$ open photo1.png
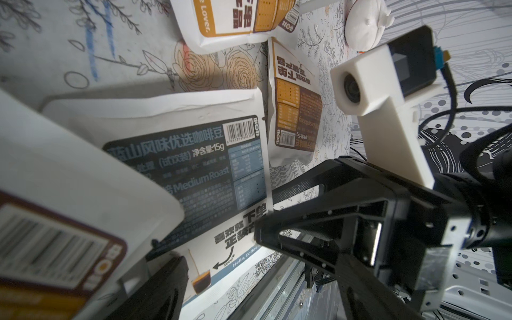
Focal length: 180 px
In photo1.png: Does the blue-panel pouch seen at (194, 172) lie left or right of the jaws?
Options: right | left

left

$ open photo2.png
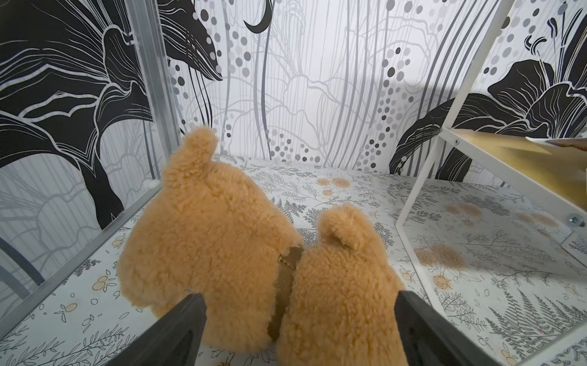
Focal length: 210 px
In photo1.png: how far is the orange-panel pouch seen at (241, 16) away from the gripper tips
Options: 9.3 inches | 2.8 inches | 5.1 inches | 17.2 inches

5.1 inches

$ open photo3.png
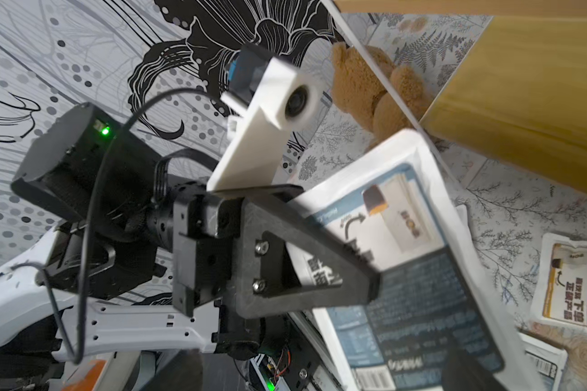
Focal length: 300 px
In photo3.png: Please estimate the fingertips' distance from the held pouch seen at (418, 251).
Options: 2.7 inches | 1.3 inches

2.7 inches

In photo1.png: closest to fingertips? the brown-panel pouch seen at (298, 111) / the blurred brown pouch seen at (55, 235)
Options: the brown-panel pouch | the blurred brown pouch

the blurred brown pouch

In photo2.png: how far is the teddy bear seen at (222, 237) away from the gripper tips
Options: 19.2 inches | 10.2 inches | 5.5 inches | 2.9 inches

2.9 inches

